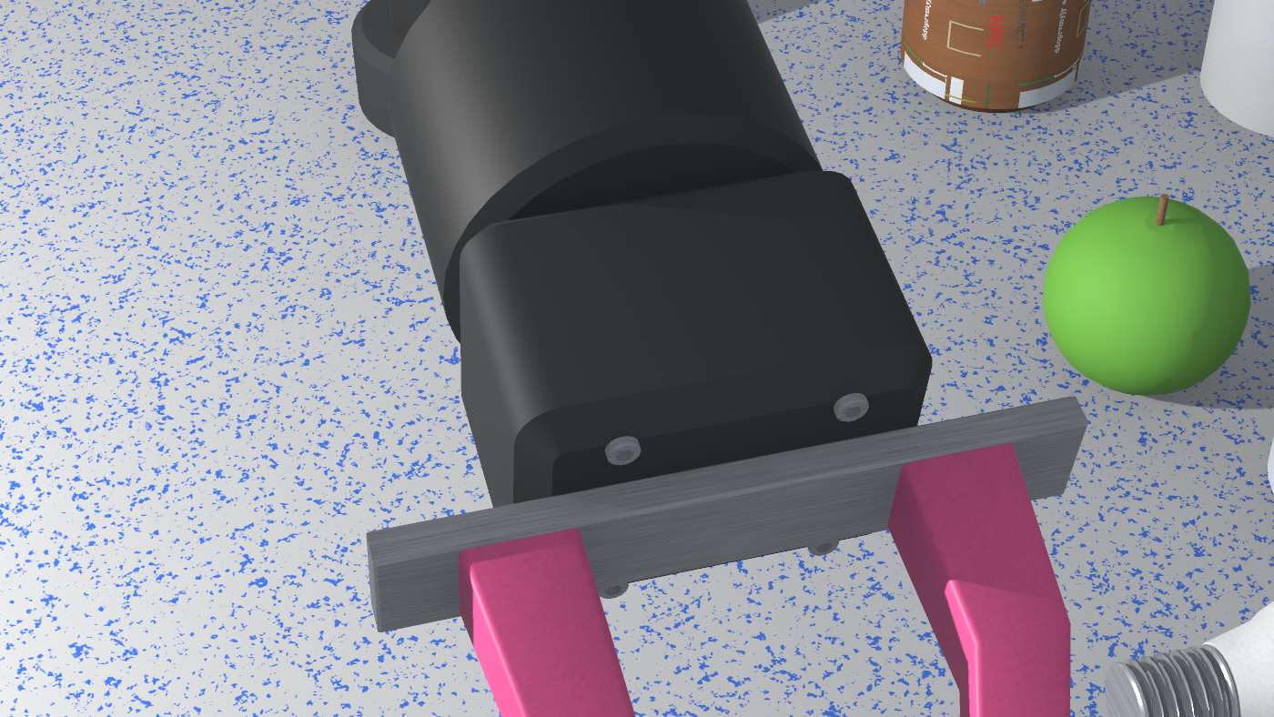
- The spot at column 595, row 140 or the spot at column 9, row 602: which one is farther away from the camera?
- The spot at column 9, row 602, I'd say.
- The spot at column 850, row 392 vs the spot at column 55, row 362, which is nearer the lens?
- The spot at column 850, row 392, by the look of it.
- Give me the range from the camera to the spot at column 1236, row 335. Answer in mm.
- It's 656 mm away.
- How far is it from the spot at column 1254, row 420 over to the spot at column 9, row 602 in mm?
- I get 371 mm.
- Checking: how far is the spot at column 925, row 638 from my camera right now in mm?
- About 609 mm from the camera.
